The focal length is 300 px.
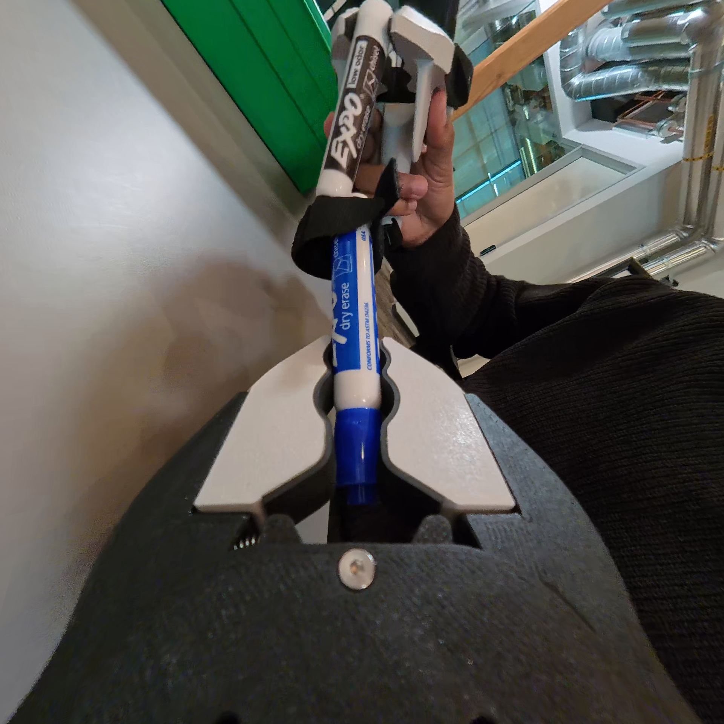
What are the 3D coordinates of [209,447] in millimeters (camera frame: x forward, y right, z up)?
(76, -38, -21)

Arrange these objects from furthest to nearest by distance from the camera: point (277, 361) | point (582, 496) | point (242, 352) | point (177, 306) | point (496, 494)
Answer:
1. point (582, 496)
2. point (277, 361)
3. point (242, 352)
4. point (177, 306)
5. point (496, 494)

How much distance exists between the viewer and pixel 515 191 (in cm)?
354.0

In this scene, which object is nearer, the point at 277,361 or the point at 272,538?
the point at 272,538

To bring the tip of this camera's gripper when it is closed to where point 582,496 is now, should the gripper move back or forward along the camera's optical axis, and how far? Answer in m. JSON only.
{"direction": "forward", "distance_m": 0.095}

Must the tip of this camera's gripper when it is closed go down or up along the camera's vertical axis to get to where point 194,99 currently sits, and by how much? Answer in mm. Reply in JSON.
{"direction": "up", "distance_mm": 199}

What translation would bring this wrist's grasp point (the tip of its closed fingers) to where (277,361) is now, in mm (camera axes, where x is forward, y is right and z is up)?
(50, -53, -8)

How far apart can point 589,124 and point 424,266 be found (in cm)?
458.4

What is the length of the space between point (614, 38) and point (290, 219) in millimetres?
3894

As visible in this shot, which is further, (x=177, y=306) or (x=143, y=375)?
(x=177, y=306)

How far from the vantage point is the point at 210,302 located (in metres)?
0.17

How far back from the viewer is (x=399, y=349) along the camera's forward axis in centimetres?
11.6

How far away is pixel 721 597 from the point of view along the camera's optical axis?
180 mm

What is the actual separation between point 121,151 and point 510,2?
519.7 cm

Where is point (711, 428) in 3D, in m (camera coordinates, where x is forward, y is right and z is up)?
(0.223, 0.257, -0.049)

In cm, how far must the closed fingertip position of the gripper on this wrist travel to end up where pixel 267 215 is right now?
18.7

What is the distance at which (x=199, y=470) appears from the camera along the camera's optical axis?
0.07 meters

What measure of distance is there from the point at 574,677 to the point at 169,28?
16.84 inches

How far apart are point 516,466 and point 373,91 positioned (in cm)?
16.4

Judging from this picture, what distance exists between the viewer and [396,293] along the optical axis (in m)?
0.47

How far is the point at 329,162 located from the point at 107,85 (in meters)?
0.15

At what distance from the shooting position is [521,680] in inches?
1.55

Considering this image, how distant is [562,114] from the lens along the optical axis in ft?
11.10

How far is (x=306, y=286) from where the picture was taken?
275mm

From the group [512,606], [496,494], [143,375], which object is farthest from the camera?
[143,375]

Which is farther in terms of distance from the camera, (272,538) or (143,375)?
(143,375)

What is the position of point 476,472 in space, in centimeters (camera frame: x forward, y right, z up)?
(7.0, 2.6, -2.6)
